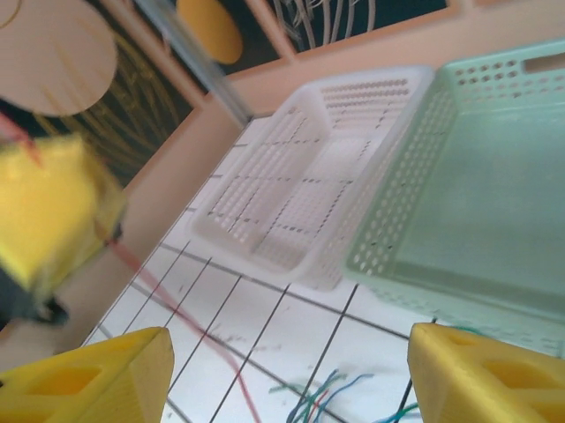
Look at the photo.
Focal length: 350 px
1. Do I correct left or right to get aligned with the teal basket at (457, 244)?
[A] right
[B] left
A
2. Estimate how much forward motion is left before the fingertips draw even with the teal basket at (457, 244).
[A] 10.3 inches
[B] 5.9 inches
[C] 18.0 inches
A
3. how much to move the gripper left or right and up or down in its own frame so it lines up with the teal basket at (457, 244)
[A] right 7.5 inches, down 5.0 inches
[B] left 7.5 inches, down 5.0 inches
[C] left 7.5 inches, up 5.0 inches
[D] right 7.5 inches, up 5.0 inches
A
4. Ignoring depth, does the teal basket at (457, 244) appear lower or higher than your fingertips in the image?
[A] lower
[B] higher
B
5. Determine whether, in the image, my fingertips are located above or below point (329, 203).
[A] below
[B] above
A
